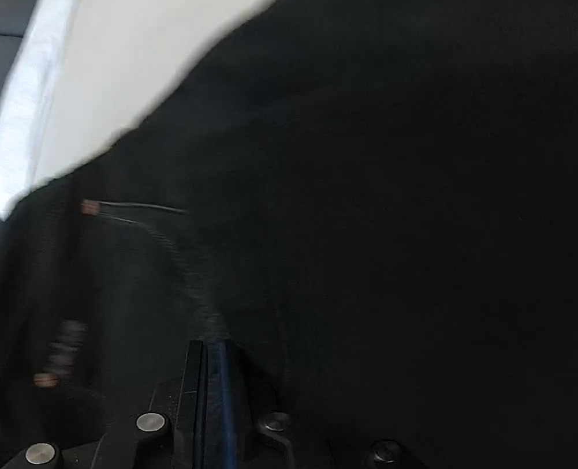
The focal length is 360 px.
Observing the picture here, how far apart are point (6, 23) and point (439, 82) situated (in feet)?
4.69

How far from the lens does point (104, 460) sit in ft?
0.19

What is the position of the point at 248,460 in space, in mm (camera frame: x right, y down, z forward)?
(-7, 52, 71)

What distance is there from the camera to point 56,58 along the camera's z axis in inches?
27.23

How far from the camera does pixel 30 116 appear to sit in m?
0.70

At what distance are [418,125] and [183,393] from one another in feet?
0.37

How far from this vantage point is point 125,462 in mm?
57

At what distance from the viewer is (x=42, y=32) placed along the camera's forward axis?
29.29 inches

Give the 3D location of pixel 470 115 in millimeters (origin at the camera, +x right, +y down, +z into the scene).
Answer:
(62, -40, 104)

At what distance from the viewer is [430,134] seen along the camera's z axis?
111 mm

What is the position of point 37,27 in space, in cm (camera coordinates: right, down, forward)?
(-73.0, -67.6, 76.8)

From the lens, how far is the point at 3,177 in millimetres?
713

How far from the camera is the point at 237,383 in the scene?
0.317 ft

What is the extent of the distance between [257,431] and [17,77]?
1.16 m

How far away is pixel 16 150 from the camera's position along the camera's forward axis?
70.2cm
